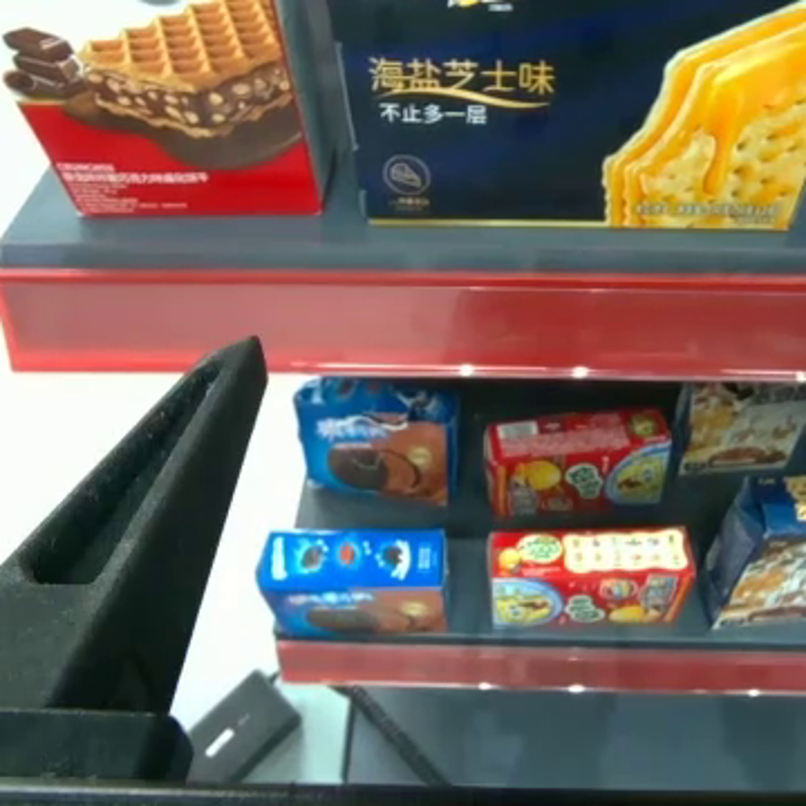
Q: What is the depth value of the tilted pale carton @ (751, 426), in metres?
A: It's roughly 0.572 metres from the lens.
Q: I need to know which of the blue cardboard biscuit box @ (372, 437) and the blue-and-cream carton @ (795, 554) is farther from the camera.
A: The farther one is the blue cardboard biscuit box.
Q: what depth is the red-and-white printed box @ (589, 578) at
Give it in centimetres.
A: It's about 49.2 centimetres away.
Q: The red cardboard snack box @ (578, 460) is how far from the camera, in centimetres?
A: Its depth is about 55.0 centimetres.
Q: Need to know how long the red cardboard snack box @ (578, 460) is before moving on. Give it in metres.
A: I'd say 0.138 metres.
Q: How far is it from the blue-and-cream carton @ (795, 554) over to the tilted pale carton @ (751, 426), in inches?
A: Looks like 5.3 inches.
